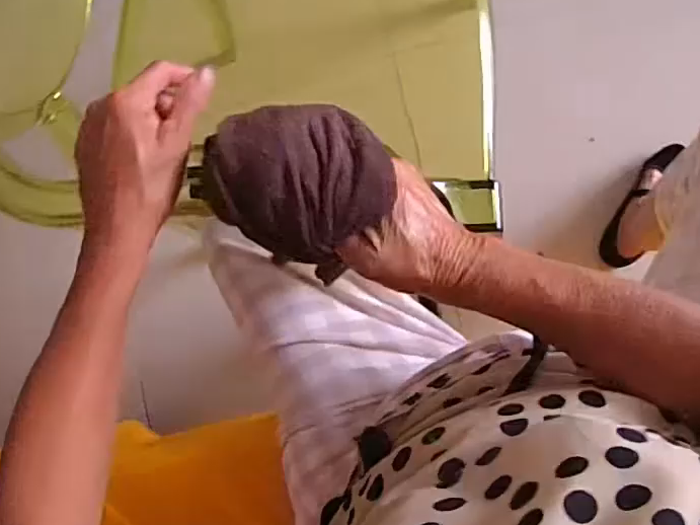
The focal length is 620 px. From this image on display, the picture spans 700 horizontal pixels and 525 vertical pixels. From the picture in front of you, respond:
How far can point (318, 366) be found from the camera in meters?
0.538

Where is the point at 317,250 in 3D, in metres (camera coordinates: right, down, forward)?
(-0.019, -0.007, 0.364)

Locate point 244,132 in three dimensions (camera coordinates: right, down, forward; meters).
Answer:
(-0.062, -0.075, 0.354)

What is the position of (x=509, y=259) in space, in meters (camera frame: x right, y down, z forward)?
(0.099, -0.002, 0.377)

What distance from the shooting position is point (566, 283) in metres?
0.359

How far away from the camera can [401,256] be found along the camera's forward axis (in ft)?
1.193

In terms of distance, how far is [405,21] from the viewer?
1.113m

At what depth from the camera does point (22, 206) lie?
436 millimetres

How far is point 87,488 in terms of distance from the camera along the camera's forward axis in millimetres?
325

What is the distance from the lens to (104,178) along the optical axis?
1.161 feet

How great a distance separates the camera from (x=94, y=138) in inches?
14.16

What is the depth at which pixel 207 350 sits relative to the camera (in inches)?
48.09
